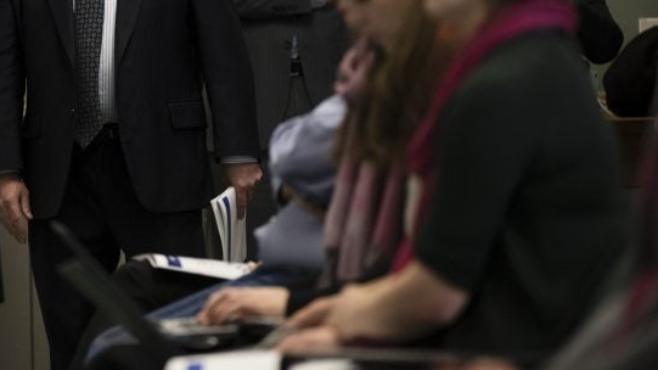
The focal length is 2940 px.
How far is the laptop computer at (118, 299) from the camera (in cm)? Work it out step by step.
Edges: (49, 224), (170, 357)
Physical size: about 23.4 cm
Size in the image = sqrt((170 - 49)^2 + (357 - 224)^2) = 180 px
Depth = focal length * physical size / size in the image = 2940 * 23.4 / 180 = 382.2 cm
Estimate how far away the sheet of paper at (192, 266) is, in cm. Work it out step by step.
Edges: (132, 258), (249, 272)
Physical size: about 20.2 cm
Size in the image = sqrt((249 - 132)^2 + (272 - 258)^2) = 118 px
Depth = focal length * physical size / size in the image = 2940 * 20.2 / 118 = 503.3 cm
